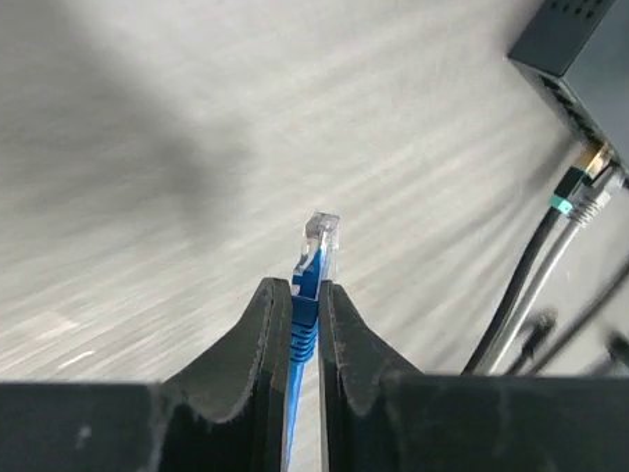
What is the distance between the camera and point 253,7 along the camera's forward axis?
0.148 metres

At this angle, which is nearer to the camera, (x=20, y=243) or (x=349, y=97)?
(x=20, y=243)

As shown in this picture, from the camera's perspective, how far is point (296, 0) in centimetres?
15.4

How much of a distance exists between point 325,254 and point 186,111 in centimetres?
5.8

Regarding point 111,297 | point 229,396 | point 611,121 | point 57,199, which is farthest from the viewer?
point 611,121

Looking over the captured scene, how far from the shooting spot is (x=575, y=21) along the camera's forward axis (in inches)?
7.68

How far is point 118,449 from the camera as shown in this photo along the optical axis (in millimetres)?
31

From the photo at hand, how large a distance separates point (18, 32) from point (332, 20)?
8.6 cm

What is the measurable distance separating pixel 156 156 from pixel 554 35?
0.152 m

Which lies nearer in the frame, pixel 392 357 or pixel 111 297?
pixel 392 357

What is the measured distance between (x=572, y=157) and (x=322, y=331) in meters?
0.227

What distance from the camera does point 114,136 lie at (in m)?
0.146

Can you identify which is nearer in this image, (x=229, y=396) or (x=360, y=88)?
(x=229, y=396)

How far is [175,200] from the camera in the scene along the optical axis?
0.167 meters

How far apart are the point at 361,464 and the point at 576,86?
0.195m

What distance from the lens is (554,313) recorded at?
371mm

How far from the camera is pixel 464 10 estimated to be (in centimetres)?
18.9

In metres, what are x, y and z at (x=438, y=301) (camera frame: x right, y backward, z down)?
(0.064, -0.282, 0.034)

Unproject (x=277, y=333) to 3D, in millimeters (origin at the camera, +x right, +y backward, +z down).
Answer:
(-7, -101, 18)

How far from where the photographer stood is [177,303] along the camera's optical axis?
0.621 feet

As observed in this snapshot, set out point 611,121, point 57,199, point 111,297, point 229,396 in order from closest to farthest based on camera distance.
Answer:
point 229,396, point 57,199, point 111,297, point 611,121

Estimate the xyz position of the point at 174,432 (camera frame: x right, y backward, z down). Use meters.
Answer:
(-0.008, -0.032, 0.012)

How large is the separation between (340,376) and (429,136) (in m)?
0.151
